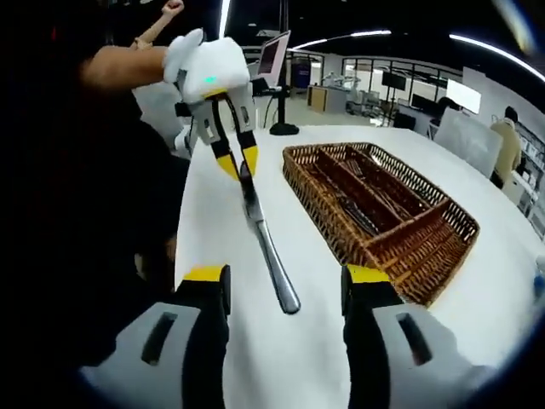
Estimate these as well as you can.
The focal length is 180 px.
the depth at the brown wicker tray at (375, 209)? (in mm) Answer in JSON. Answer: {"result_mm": 244}
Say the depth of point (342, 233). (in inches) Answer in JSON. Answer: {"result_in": 7.6}
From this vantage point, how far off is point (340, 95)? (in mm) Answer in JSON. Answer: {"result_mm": 4648}
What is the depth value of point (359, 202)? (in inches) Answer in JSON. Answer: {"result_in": 10.9}
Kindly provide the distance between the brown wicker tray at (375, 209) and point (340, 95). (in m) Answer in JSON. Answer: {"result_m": 5.461}
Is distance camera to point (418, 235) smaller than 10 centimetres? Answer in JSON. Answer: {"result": false}
